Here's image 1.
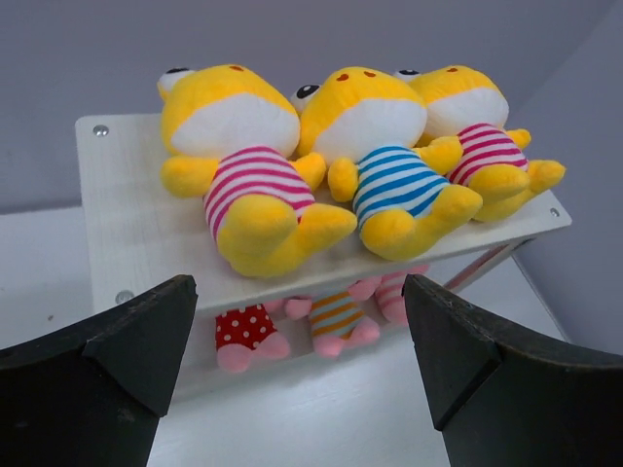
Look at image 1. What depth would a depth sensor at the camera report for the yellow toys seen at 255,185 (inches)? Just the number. 9.9
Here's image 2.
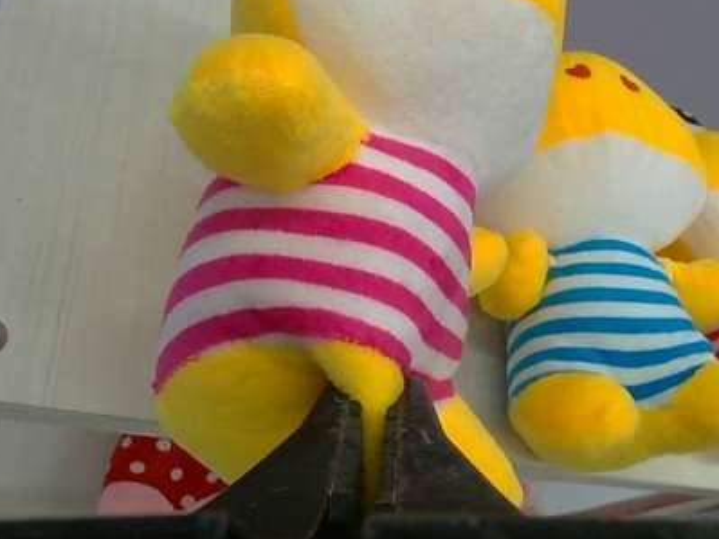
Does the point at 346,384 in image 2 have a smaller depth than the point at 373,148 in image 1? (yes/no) yes
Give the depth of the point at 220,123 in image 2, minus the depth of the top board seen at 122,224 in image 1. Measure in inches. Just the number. -6.2
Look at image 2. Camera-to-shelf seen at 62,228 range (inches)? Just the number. 9.2
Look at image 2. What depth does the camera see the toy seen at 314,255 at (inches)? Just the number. 5.3
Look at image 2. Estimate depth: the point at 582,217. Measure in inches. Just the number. 10.8
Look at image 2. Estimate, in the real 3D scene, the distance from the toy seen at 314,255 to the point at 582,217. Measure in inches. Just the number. 6.7
